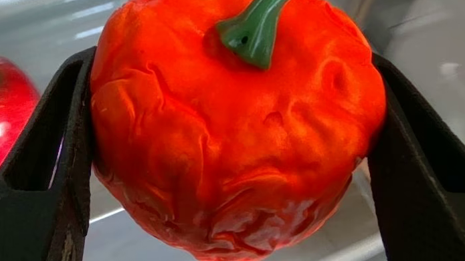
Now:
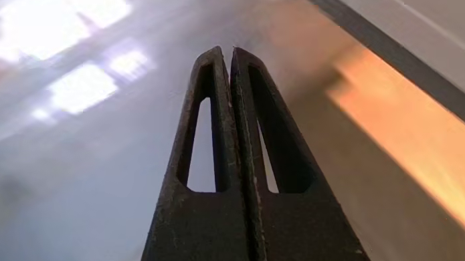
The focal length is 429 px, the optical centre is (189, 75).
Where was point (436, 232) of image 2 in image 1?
out of view
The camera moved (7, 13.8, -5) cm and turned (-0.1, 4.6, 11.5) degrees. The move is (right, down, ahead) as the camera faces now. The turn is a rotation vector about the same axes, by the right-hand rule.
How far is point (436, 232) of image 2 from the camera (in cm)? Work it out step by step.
Same point in image 1: out of view, so can't triangulate
Depth by eye ≈ 103.4 cm
